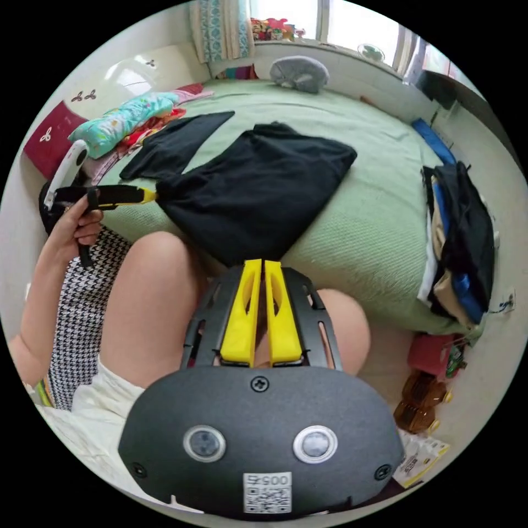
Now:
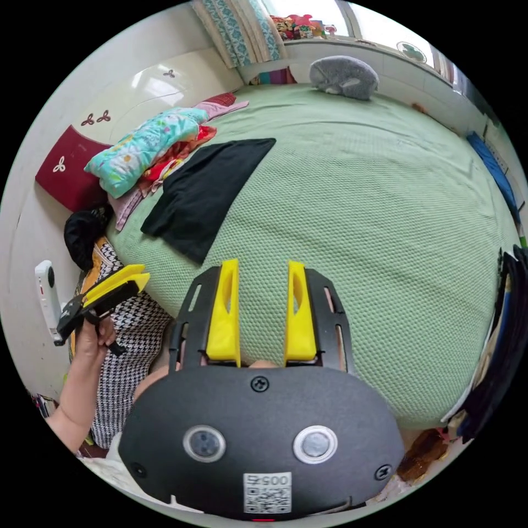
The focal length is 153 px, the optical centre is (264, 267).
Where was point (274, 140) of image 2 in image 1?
[234, 112]
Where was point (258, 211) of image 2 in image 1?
[220, 146]
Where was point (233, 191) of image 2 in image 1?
[202, 138]
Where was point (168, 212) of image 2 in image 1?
[148, 156]
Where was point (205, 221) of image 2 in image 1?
[181, 154]
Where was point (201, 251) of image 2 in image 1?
[176, 173]
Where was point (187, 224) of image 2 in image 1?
[166, 158]
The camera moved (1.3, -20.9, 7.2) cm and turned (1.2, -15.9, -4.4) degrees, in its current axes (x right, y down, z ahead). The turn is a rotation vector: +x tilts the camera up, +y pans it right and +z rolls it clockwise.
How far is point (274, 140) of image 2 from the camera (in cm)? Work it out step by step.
In image 1: (234, 112)
Lens distortion: too large to triangulate
Depth by eye ≈ 31.9 cm
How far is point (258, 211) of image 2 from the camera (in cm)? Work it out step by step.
In image 1: (220, 146)
Lens distortion: too large to triangulate
Depth by eye ≈ 26.6 cm
